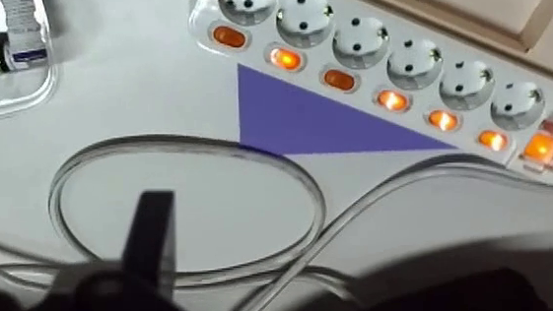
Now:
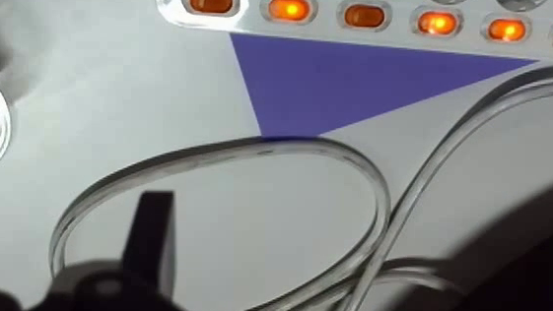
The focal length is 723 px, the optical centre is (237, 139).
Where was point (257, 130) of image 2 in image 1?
[237, 138]
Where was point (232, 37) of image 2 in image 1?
[237, 66]
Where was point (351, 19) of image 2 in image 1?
[329, 79]
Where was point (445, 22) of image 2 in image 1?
[398, 101]
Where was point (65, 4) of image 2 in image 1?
[121, 3]
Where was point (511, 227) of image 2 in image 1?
[412, 269]
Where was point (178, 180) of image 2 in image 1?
[168, 158]
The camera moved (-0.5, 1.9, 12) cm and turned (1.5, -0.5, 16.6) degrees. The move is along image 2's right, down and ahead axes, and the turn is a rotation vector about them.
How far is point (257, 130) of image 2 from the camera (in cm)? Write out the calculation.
Match in image 1: (237, 138)
Lens distortion: small
Without the rotation = (237, 138) rotated by (-1.5, 0.5, -16.6) degrees = (246, 156)
Shift in y = 156 − 130 = 26 px
Pixels from centre = 156 − 139 = 17 px
Depth = (focal length × move down − pixels from centre × move ahead) ÷ shift = (723 × 1.9 − 17 × 12) ÷ 26 = (1373.7 − 204) ÷ 26 = 1169.7 ÷ 26 = 45.0 cm
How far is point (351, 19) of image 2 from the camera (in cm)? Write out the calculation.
Match in image 1: (329, 79)
Lens distortion: small
Without the rotation = (329, 79) rotated by (-1.5, 0.5, -16.6) degrees = (317, 73)
Shift in y = 73 − 19 = 54 px
Pixels from centre = 73 − 139 = -66 px
Depth = (focal length × move down − pixels from centre × move ahead) ÷ shift = (723 × 1.9 − (-66) × 12) ÷ 54 = (1373.7 − (-792)) ÷ 54 = 2165.7 ÷ 54 = 40.1 cm
